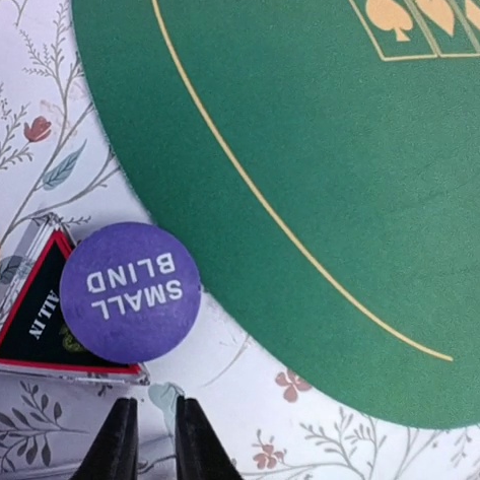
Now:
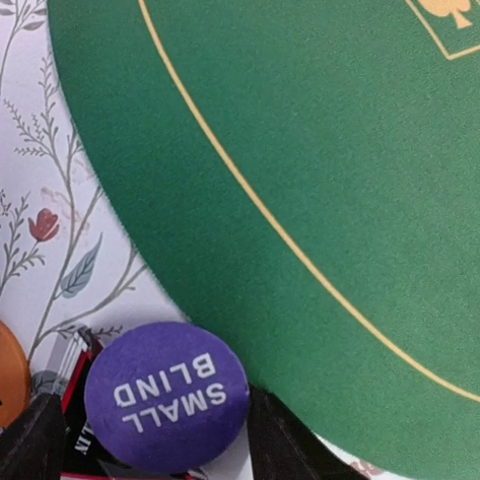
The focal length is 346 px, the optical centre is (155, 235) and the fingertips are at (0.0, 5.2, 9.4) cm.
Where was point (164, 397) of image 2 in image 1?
[129, 287]
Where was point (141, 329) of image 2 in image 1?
[116, 226]
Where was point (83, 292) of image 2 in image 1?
[62, 186]
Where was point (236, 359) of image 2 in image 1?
[193, 262]
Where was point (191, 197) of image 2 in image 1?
[164, 120]
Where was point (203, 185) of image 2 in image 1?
[174, 112]
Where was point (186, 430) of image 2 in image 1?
[146, 321]
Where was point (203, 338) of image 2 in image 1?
[167, 239]
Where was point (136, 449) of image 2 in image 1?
[100, 335]
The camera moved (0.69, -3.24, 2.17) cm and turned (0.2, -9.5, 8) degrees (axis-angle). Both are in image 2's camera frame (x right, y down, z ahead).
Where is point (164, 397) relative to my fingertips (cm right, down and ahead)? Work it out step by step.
In image 1: (129, 287)
Lens distortion: too large to triangulate
Depth by eye ≈ 8.8 cm
Right of the camera ≈ 0.2 cm
Down from the camera ≈ 4.4 cm
From the fingertips = (right, down, depth) - fingertips = (0.2, 4.4, 8.8) - (0.0, 5.2, 9.4) = (0.2, -0.8, -0.6) cm
Between the fingers? yes
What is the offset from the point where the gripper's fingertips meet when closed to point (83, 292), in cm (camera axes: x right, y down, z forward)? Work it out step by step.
In image 1: (62, 186)
Lens distortion: small
Corrected for the turn = (62, 186) rotated by (-0.2, 9.5, -8) degrees = (116, 198)
Shift in y = 198 - 292 = -94 px
Pixels from centre = 198 - 235 = -37 px
Depth = (focal length × move down - pixels from centre × move ahead) / shift = (346 × (-3.24) - (-37) × 2.17) / (-94) = (-1121.04 - (-80.29)) / (-94) = -1040.75 / (-94) = 11.1 cm
Right of the camera = (x - centre x) × depth / focal length = (83 - 155) × 11.1 / 346 = -2.3 cm
Down from the camera = (y - centre y) × depth / focal length = (292 - 235) × 11.1 / 346 = 1.8 cm
From the fingertips = (right, down, depth) - fingertips = (-2.3, 1.8, 11.1) - (0.0, 5.2, 9.4) = (-2.3, -3.4, 1.7) cm
Between the fingers? no
